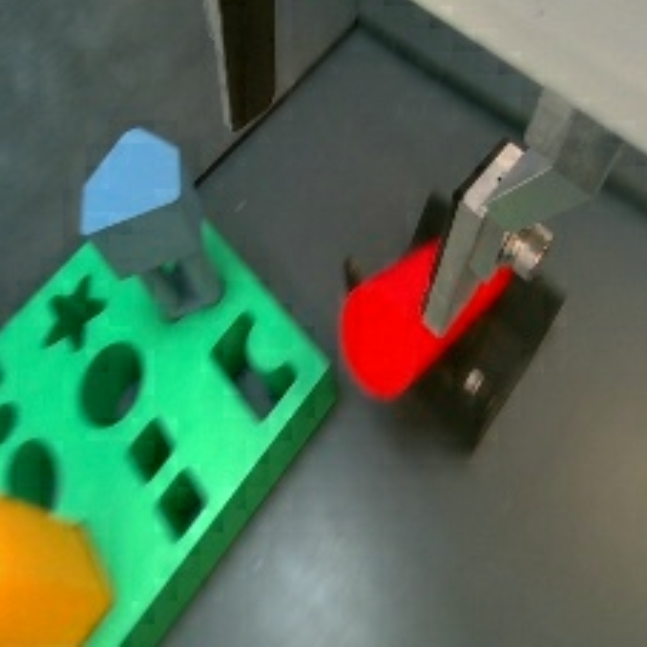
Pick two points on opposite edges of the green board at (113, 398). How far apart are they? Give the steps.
Real span ≈ 23.4 cm
Edges: (25, 310), (240, 525)
Span in the image = √((240 − 25)² + (525 − 310)²) = 304 px
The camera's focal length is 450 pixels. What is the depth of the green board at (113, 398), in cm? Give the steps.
Distance = focal length × real span / span in the image = 450 × 23.4 / 304 = 34.6 cm
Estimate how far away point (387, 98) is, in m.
0.482
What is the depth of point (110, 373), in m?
0.372
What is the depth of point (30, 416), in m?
0.343
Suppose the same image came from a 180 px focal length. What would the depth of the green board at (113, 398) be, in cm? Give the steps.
Distance = focal length × real span / span in the image = 180 × 23.4 / 304 = 13.9 cm
